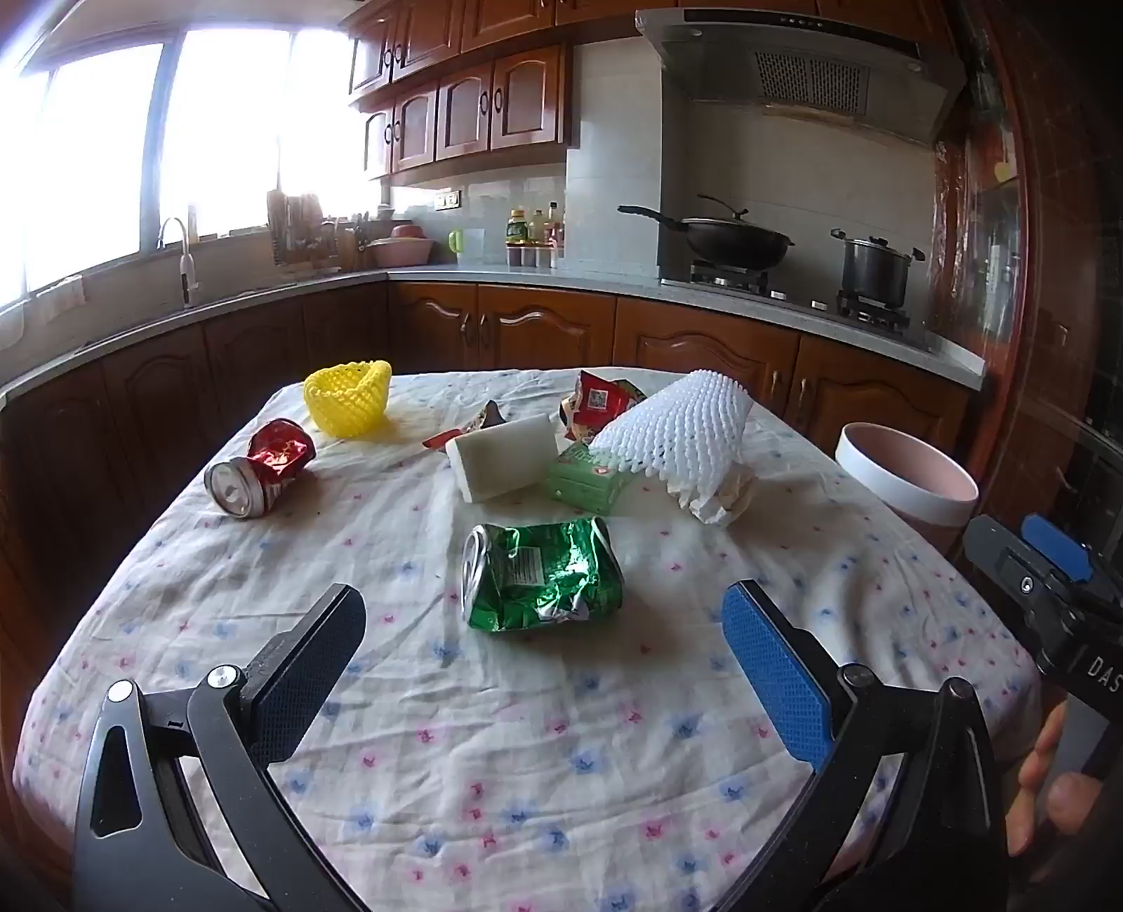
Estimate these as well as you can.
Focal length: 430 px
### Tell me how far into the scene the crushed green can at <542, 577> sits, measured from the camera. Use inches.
8.7 inches.

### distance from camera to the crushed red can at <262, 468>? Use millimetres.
About 275 millimetres.

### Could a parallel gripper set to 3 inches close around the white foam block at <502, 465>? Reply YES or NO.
YES

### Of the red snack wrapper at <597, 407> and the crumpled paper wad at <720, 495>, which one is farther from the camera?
That's the red snack wrapper.

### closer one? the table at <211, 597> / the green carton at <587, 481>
The table is closer.

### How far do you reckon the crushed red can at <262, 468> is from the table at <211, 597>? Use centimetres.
About 10.6 centimetres, straight-line.

